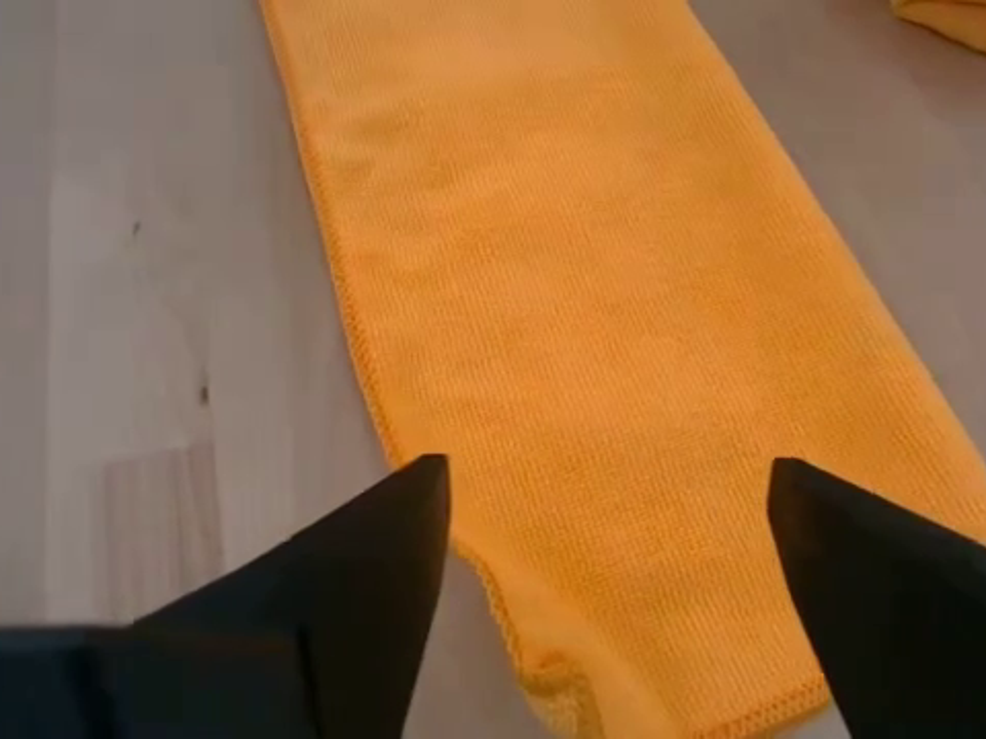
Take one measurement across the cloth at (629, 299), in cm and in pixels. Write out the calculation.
Actual size ≈ 17.0 cm
Opposite edges: (386, 449), (806, 191)
Size in the image = √((806 - 386)² + (449 - 191)²) = 493 px
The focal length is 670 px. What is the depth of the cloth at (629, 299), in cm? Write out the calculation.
Distance from the camera = focal length · actual size / size in the image = 670 · 17.0 / 493 = 23.1 cm
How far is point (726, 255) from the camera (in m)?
0.230
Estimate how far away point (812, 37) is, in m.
0.281
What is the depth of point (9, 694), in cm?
3.4
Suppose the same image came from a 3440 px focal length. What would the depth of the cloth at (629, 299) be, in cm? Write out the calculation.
Distance from the camera = focal length · actual size / size in the image = 3440 · 17.0 / 493 = 118.6 cm
